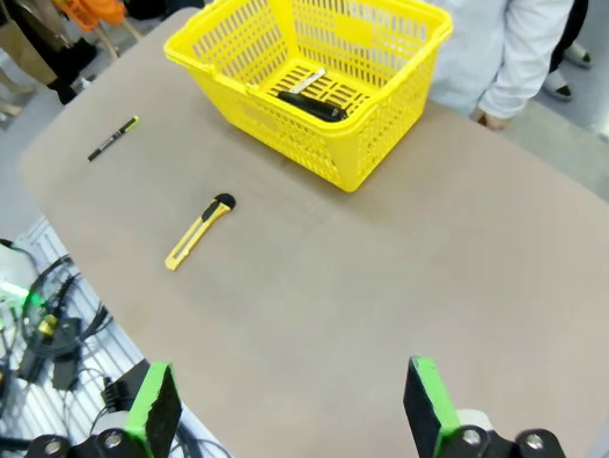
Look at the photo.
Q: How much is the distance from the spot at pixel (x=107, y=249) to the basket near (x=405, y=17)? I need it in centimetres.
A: Around 58.5 cm.
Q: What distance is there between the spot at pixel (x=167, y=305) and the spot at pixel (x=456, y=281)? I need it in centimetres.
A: Somewhere around 40.1 cm.
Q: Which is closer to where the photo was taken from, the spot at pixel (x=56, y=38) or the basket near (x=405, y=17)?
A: The basket near (x=405, y=17) is in front.
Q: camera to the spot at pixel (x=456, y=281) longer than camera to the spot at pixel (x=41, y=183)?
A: nope
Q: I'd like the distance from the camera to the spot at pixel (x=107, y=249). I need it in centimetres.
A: Somewhere near 64.9 cm.
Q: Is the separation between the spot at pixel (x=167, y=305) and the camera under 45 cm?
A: nope
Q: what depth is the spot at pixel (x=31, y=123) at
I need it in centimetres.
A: It's about 248.7 cm away.
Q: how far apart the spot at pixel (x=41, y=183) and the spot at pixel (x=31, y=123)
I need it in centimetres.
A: It comes to 229.6 cm.
